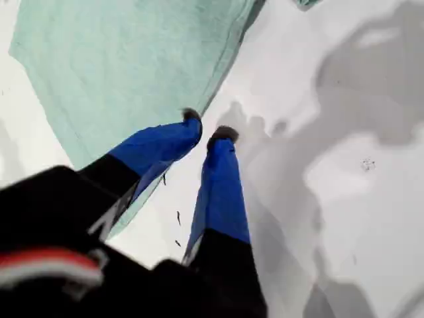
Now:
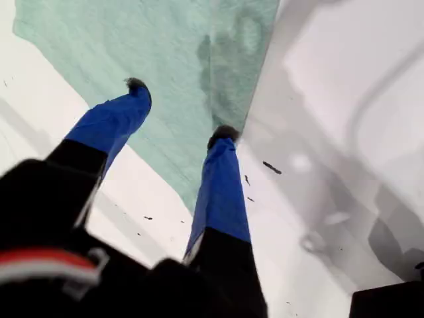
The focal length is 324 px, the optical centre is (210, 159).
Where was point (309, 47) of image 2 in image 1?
[248, 96]
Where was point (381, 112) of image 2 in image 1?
[307, 174]
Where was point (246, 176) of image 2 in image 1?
[172, 223]
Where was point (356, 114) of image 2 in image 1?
[284, 173]
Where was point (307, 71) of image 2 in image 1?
[243, 120]
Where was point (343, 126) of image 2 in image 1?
[270, 183]
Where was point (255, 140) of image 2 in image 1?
[187, 185]
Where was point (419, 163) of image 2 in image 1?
[342, 239]
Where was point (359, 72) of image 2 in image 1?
[290, 128]
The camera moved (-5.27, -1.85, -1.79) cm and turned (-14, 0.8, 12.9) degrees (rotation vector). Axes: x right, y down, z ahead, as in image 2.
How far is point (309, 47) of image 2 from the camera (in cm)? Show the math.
Match in image 1: (248, 96)
Lens distortion: small
Corrected for the turn = (248, 96) rotated by (14, -0.8, -12.9) degrees = (221, 1)
Parallax in x = 221 − 309 = -88 px
Pixels from centre = 221 − 210 = 11 px
Depth = (focal length × move right − pixels from centre × move ahead) ÷ parallax = (324 × (-5.27) − 11 × (-1.79)) ÷ (-88) = (-1707.48 − (-19.69)) ÷ (-88) = -1687.79 ÷ (-88) = 19.2 cm
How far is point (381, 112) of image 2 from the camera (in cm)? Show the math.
Match in image 1: (307, 174)
Lens distortion: small
Corrected for the turn = (307, 174) rotated by (14, -0.8, -12.9) degrees = (297, 72)
Parallax in x = 297 − 381 = -84 px
Pixels from centre = 297 − 210 = 87 px
Depth = (focal length × move right − pixels from centre × move ahead) ÷ parallax = (324 × (-5.27) − 87 × (-1.79)) ÷ (-84) = (-1707.48 − (-155.73)) ÷ (-84) = -1551.75 ÷ (-84) = 18.5 cm
